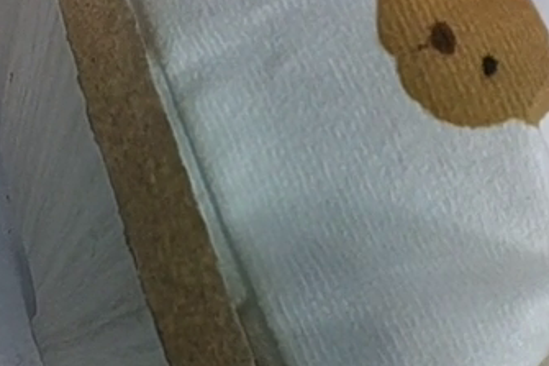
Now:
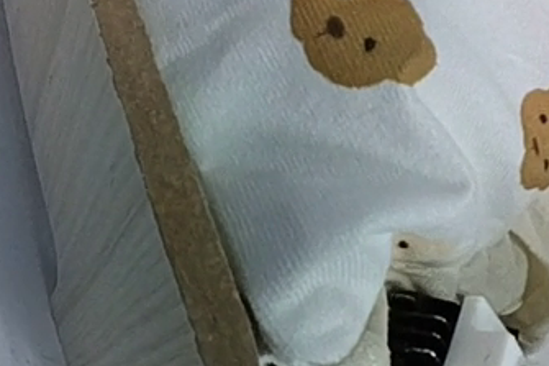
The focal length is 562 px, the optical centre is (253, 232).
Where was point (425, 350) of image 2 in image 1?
moved
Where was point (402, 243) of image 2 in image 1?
moved
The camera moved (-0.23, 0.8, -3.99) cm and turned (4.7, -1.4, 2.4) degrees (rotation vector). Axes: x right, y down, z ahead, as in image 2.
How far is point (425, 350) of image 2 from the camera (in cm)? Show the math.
In image 1: it moved, so can't triangulate
Depth by eye ≈ 14.7 cm
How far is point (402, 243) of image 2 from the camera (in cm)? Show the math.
In image 1: it moved, so can't triangulate
Depth by eye ≈ 13.9 cm
